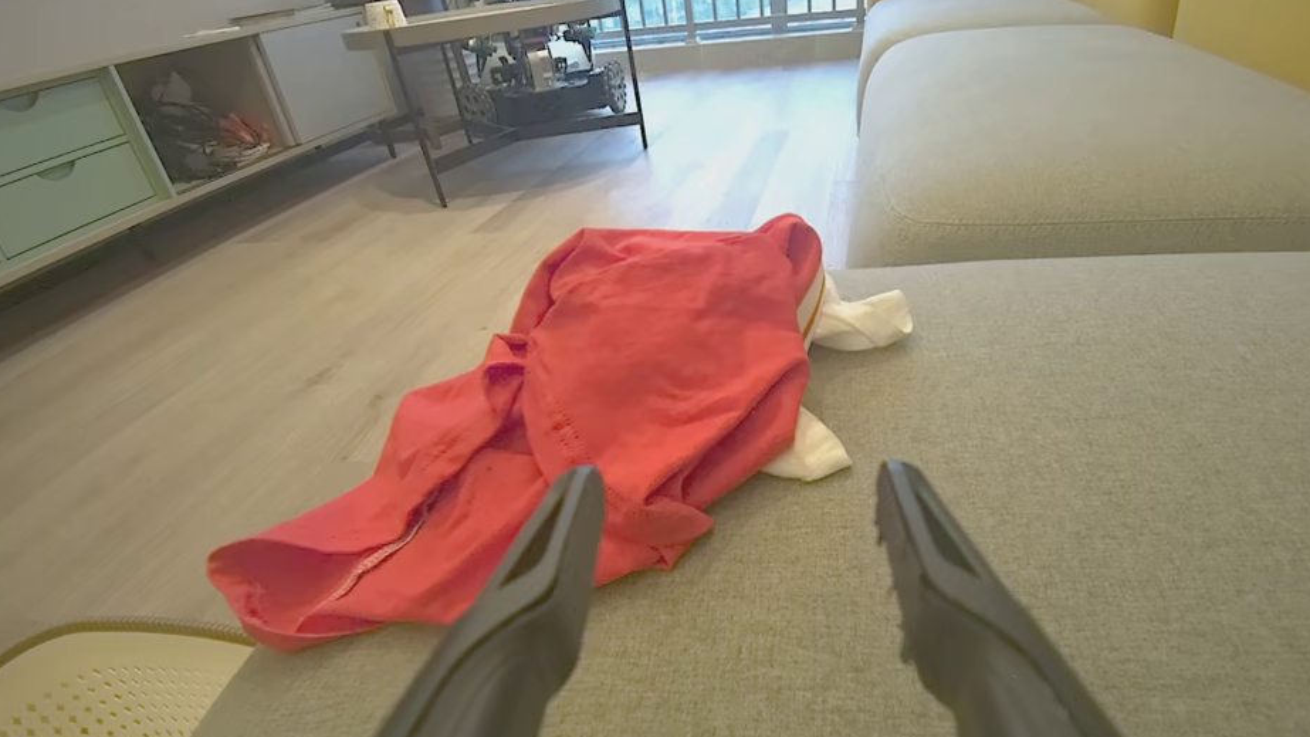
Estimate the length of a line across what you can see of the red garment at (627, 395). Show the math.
True size ≈ 25.5 cm
Endpoints: (363, 630), (812, 231)
Apparent size = √((812 − 363)² + (630 − 231)²) = 601 px
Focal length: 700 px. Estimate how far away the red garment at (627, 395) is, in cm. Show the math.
Depth = focal length × true size / apparent size = 700 × 25.5 / 601 = 29.7 cm
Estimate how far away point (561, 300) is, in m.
0.300
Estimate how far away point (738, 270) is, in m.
0.313
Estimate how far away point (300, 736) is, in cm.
22.3
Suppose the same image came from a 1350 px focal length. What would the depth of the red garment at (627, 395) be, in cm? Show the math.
Depth = focal length × true size / apparent size = 1350 × 25.5 / 601 = 57.3 cm
